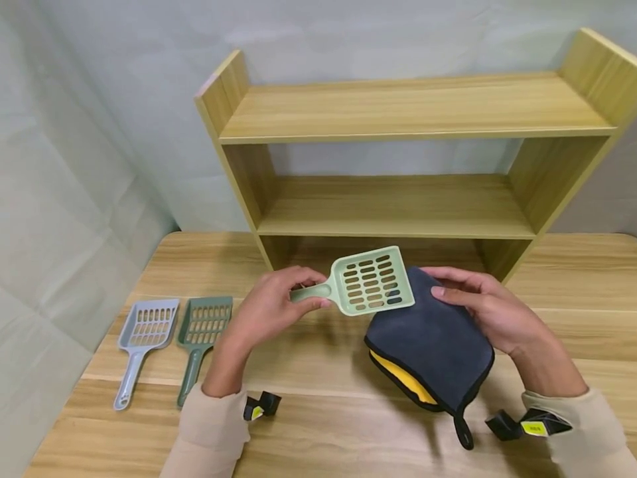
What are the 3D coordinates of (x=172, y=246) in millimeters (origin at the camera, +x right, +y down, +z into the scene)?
(-330, 19, 710)

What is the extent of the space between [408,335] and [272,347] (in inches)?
9.45

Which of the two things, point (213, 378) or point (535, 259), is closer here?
point (213, 378)

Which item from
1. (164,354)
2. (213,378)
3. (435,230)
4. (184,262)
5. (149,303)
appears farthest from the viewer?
(184,262)

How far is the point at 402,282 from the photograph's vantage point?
1.317 feet

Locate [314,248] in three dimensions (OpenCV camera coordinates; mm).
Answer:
(-9, 23, 657)

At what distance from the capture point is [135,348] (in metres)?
0.528

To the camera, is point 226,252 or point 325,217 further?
point 226,252

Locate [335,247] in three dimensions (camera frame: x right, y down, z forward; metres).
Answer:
(0.036, 0.020, 0.656)

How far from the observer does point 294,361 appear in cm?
50.5

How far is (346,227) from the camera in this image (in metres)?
0.473

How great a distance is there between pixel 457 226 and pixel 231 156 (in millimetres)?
335

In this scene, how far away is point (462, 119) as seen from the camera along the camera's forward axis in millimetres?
353

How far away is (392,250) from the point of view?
0.415 m

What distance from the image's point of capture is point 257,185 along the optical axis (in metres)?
0.491

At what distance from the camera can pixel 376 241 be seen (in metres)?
0.656

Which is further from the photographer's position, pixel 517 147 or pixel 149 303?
pixel 149 303

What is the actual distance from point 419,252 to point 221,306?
1.322 feet

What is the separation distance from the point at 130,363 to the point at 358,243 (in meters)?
0.468

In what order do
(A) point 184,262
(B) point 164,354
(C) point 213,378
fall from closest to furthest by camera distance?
(C) point 213,378
(B) point 164,354
(A) point 184,262

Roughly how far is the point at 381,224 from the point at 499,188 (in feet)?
0.684

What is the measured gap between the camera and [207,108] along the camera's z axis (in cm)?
32.6

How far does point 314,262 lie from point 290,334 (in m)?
0.164
